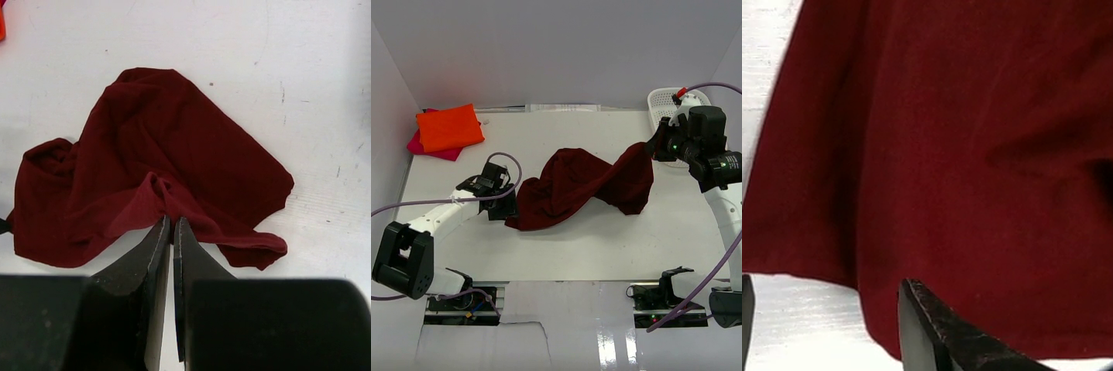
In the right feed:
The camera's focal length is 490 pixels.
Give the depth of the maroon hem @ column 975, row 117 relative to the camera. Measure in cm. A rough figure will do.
16
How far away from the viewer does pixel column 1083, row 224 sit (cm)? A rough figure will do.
20
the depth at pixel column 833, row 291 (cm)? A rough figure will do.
19
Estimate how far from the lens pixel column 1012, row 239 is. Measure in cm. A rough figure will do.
19
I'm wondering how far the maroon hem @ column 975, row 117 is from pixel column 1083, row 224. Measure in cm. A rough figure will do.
7
